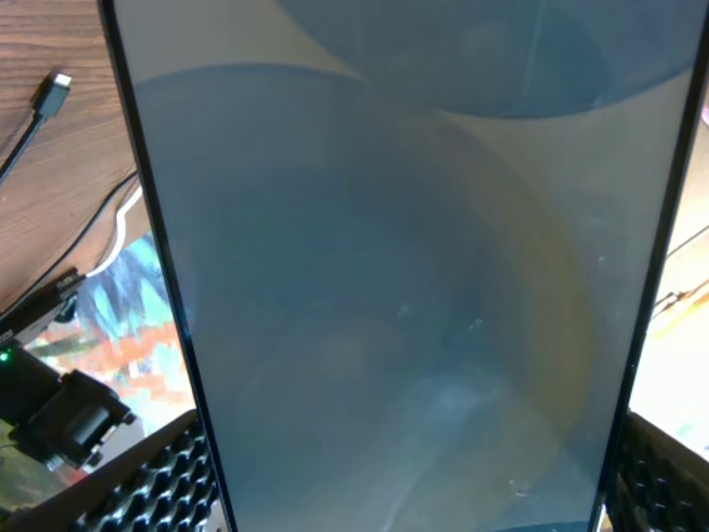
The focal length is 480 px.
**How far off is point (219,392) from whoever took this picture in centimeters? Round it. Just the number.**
9

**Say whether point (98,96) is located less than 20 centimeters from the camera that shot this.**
nope

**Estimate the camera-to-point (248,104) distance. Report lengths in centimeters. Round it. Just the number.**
7

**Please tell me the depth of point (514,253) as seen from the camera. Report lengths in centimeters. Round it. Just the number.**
7

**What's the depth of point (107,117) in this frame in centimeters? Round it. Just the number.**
39

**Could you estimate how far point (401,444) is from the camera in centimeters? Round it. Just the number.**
9

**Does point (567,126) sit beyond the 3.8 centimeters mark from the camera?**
yep

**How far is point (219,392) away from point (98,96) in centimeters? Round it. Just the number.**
33

